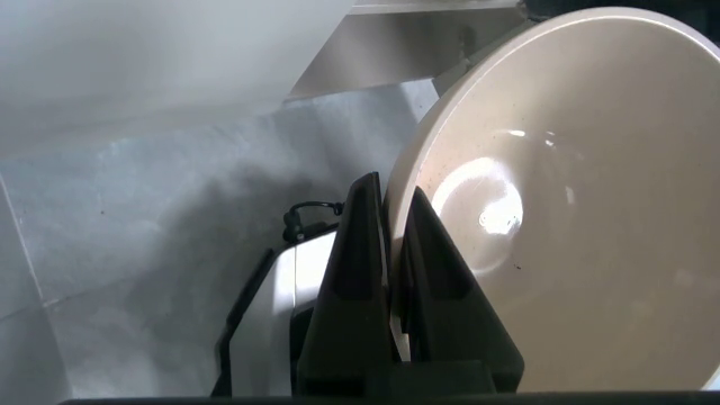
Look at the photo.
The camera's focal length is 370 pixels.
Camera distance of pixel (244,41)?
0.337 m
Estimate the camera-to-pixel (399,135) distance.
0.908 m
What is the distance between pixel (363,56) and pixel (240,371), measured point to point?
0.609 m
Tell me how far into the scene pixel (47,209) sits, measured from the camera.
0.598 m
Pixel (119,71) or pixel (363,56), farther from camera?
pixel (363,56)
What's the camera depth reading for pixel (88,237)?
0.621 m
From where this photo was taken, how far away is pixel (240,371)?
0.502 m
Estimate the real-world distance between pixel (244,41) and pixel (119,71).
0.111 m
